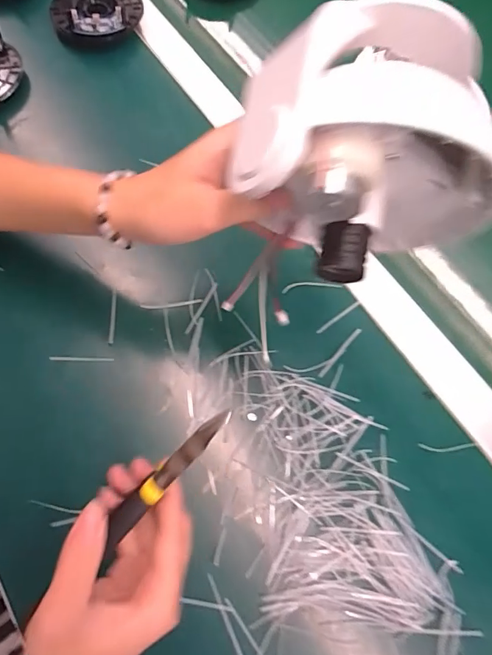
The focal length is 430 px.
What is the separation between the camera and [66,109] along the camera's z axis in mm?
469

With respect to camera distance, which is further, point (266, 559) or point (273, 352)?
point (273, 352)

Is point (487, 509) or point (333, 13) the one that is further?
point (487, 509)

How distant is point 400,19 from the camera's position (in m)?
0.196

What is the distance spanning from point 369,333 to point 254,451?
14.1 centimetres

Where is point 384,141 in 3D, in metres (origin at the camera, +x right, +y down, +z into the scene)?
(0.049, -0.071, 0.169)

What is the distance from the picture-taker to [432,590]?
0.339 m

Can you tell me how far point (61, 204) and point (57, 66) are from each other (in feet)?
1.047

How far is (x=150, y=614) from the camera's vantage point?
215 mm

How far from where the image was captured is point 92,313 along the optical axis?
353 mm

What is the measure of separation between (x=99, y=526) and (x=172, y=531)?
0.047m

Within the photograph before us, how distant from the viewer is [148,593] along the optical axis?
0.722 ft

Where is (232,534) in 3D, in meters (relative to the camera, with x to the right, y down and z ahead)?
(-0.015, 0.144, 0.322)

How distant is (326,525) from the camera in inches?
13.22

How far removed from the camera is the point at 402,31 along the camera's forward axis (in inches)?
7.86

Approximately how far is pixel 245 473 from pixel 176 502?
90 mm

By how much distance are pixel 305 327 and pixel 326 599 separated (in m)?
0.191

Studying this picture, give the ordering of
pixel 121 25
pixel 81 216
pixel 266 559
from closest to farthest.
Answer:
1. pixel 81 216
2. pixel 266 559
3. pixel 121 25

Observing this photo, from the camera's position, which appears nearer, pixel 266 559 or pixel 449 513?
pixel 266 559

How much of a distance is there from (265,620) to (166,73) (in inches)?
19.72

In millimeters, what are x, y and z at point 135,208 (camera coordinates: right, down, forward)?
(-61, -64, 219)

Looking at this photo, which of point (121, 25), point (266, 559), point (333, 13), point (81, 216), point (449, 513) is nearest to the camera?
point (333, 13)

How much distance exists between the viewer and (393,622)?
328 millimetres
